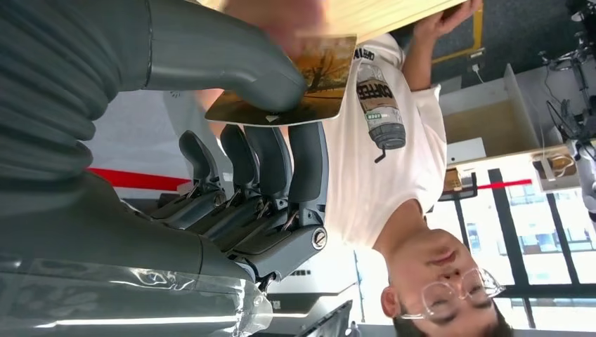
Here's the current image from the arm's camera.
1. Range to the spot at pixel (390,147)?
614 millimetres.
